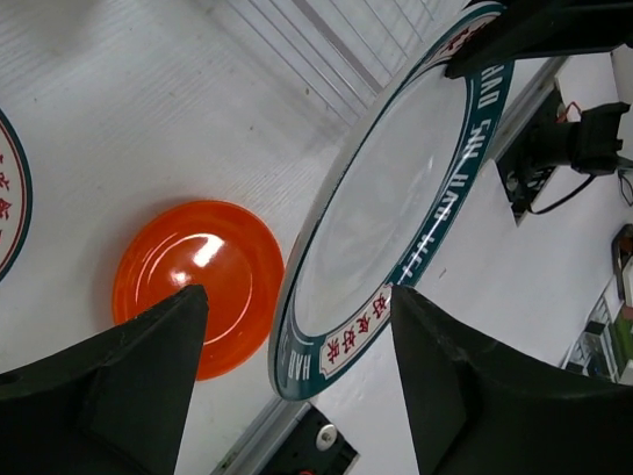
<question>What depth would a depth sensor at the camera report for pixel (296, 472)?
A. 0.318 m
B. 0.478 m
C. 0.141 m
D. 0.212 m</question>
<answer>B</answer>
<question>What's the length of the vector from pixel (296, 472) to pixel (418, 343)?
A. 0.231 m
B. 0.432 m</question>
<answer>B</answer>
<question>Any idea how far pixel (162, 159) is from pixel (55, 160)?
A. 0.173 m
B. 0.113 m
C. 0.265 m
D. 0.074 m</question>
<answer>D</answer>
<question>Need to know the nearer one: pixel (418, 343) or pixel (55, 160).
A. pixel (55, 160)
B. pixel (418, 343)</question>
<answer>B</answer>
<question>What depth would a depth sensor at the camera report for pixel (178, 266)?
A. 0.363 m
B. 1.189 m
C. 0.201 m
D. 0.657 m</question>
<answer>A</answer>
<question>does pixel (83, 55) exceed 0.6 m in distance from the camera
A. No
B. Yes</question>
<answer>A</answer>
